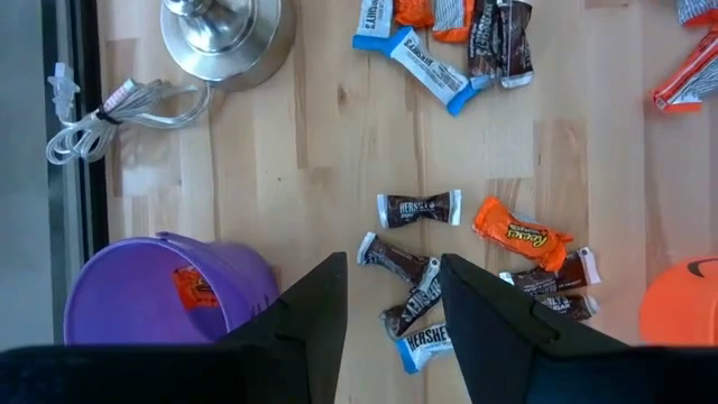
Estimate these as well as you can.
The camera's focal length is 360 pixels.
- how far away is point <232, 85> from the camera in this shot
Report lengths in centimetres. Don't use digits.
- Thirty-six centimetres.
- What's the length of the vector from point <513, 57> to point <136, 213>? Report lengths in centimetres. Don't use digits.
- Forty-one centimetres.
- Camera distance of point <513, 57>? Report lengths in centimetres. Don't use digits.
- Thirty-one centimetres.
- Next: point <560, 76> or point <120, 232>, which is closer to the camera?
- Point <560, 76>.
- Depth-wise, which is further back, point <385, 249> or point <136, 213>?
- Point <136, 213>.
- At what distance from the camera does point <568, 279> appear? Report lengths in centimetres. Don't use digits.
- Thirty-one centimetres.
